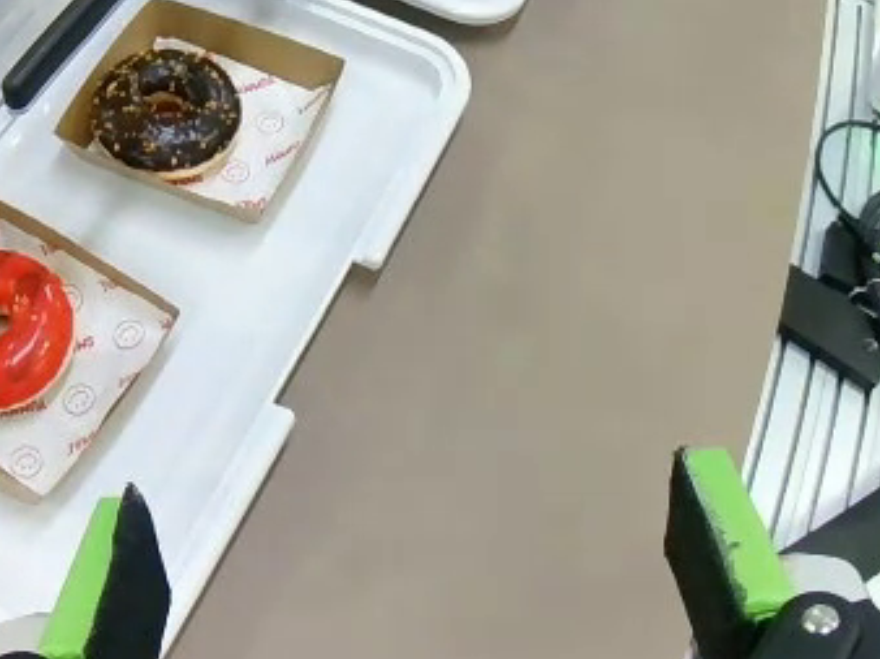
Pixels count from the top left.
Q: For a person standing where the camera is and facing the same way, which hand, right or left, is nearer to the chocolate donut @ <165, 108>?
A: Left
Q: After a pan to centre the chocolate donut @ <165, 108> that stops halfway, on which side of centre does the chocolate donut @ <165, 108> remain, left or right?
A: Left
